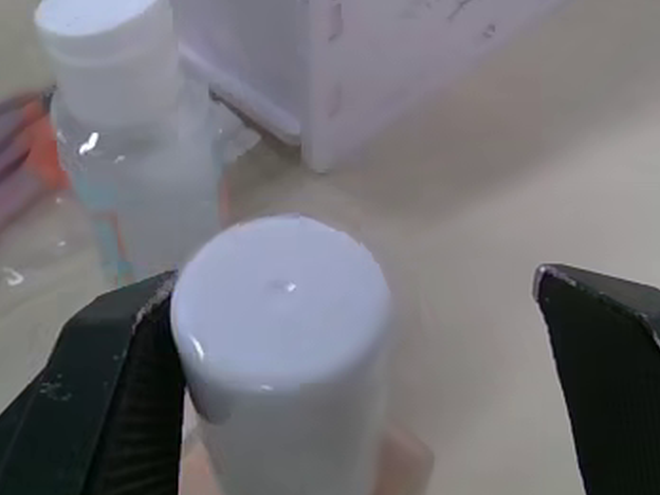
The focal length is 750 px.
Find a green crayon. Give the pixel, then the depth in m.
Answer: no green crayon visible
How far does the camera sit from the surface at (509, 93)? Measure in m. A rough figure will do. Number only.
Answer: 0.26
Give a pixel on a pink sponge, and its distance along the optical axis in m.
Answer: not in frame
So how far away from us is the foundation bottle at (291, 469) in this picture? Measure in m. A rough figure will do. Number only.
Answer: 0.09
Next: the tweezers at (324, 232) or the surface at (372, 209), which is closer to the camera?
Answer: not in this picture
